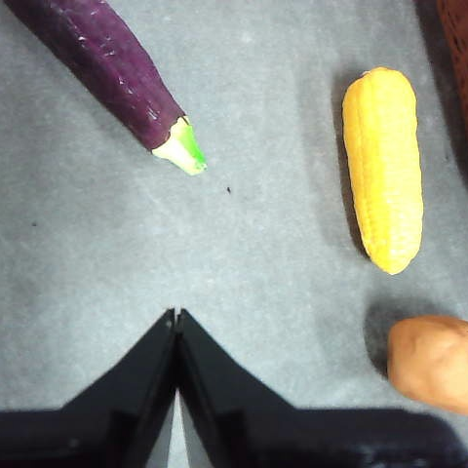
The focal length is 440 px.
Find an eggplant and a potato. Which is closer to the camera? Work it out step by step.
Eggplant: at (105, 63), depth ≈ 23.1 cm
Potato: at (437, 364), depth ≈ 25.5 cm
Depths: 23.1 < 25.5
Closer: eggplant
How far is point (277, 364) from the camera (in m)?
0.27
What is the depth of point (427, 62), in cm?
34.7
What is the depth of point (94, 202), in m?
0.25
